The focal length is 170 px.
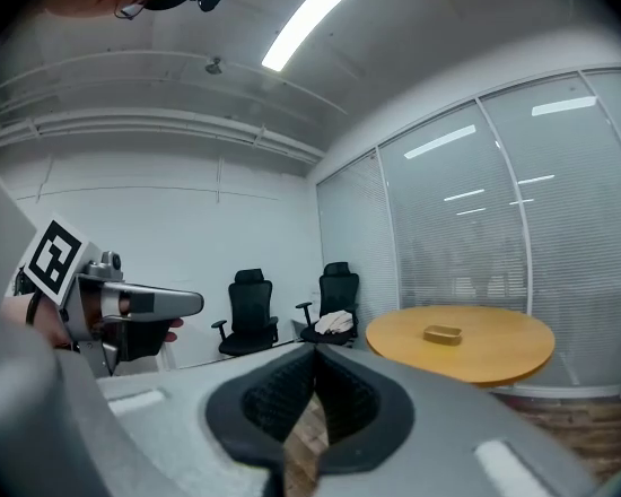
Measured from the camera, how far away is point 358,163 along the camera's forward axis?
6.355 ft

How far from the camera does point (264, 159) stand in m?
2.466

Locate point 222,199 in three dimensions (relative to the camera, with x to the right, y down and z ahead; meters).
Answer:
(-1.136, -0.646, 2.061)

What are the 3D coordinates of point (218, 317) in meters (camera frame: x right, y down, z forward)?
(-1.119, 0.826, 1.829)

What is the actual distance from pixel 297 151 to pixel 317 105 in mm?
908

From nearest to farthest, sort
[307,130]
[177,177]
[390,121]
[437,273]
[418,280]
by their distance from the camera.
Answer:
[437,273], [418,280], [390,121], [177,177], [307,130]

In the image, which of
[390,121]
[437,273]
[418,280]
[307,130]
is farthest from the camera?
[307,130]

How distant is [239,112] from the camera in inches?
81.53

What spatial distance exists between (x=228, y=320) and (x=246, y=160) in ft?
7.237

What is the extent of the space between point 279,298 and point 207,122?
93.35 inches

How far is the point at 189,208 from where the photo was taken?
5.985 feet

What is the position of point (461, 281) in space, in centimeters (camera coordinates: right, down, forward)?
(119.0, 24.9, 105.9)

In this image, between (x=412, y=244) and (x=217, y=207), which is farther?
(x=217, y=207)

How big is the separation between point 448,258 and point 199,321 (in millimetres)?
2616

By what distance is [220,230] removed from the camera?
200.3 cm

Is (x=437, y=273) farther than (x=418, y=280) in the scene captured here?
No

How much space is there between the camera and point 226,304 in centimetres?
191.0

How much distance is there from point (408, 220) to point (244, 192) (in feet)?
6.696

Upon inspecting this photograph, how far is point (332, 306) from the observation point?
1.956 meters

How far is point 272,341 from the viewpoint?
5.030 feet

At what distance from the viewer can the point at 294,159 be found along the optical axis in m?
2.773

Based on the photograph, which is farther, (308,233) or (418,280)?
(308,233)

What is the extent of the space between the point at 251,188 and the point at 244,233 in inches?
26.15
